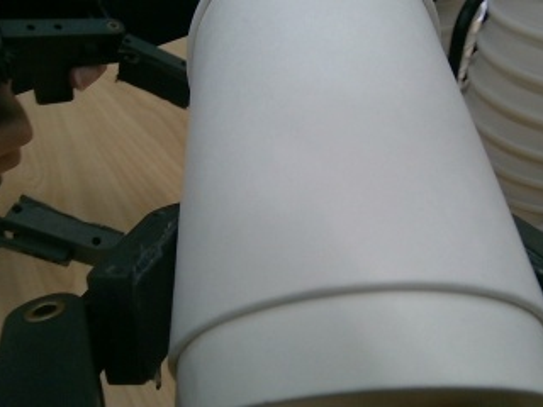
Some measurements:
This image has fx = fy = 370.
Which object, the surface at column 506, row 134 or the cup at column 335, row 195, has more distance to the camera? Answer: The surface at column 506, row 134.
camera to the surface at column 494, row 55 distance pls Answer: Approximately 14.1 centimetres.
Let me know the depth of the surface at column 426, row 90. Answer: Approximately 6.3 centimetres.
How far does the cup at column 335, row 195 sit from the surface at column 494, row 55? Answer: Approximately 13.3 centimetres.
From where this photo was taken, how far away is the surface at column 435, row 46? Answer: Approximately 7.3 centimetres.
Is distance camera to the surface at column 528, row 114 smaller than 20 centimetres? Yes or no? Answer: Yes.
